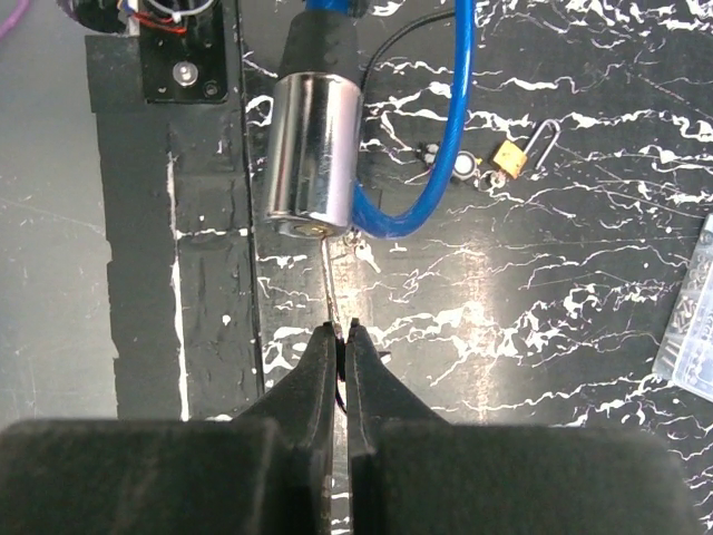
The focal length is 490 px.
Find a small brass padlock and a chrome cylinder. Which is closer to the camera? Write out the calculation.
Small brass padlock: pixel (509, 158), depth ≈ 46.8 cm
Chrome cylinder: pixel (316, 97), depth ≈ 12.4 cm
Comparison: 12.4 < 46.8
Closer to the camera: chrome cylinder
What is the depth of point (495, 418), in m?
0.480
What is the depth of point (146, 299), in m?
0.407
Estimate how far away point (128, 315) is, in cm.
40.4
